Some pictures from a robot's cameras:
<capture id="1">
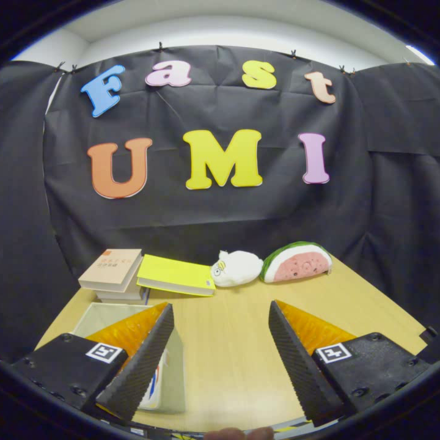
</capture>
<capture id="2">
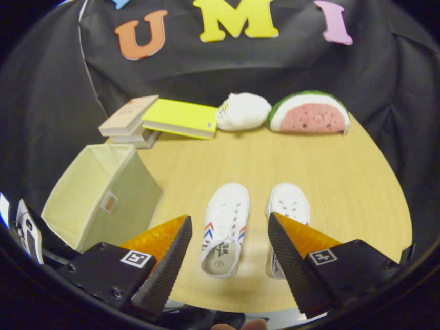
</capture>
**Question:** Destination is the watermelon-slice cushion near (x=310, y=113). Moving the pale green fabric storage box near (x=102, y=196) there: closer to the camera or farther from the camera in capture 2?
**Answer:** Farther

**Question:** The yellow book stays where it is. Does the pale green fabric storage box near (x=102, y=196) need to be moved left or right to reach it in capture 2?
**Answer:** Right

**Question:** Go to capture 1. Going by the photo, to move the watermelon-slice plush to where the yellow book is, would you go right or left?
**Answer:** Left

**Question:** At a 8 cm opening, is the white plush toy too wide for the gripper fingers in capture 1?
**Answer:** Yes

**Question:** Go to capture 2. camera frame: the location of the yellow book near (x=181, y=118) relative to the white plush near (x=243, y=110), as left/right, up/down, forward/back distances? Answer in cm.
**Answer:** 20.9 cm left; 2.1 cm down; 2.1 cm forward

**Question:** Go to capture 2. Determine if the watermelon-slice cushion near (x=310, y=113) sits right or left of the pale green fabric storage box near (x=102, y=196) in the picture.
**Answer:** Right

